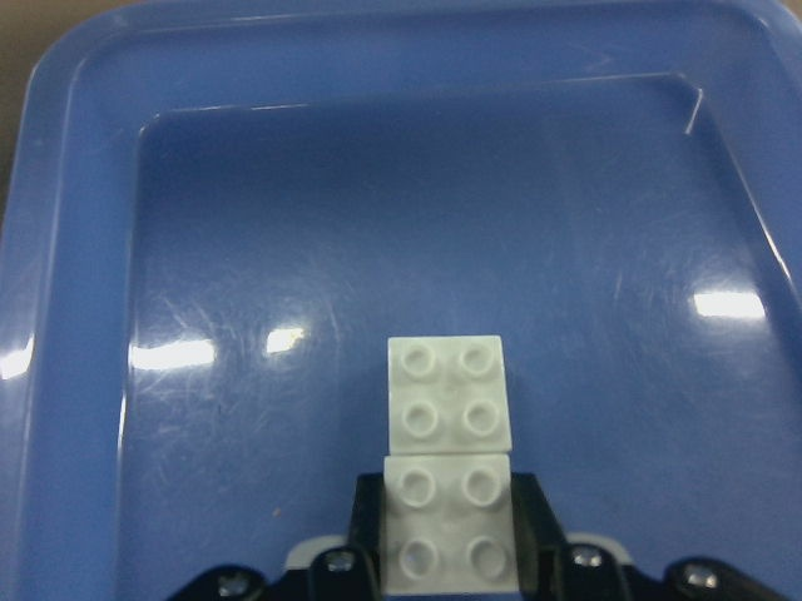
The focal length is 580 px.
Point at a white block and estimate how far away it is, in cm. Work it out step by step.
Location: (447, 406)
Edge pixels: (389, 396), (506, 393)
Span in the image = √((506 - 389)² + (396 - 393)²) = 117 px
Physical span ≈ 3.1 cm
Distance = focal length · physical span / span in the image = 580 · 3.1 / 117 = 15.4 cm
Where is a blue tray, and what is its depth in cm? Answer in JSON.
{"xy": [75, 377], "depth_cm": 15.8}
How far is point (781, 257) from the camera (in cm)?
19.9
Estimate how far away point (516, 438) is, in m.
0.172
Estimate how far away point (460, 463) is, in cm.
14.6
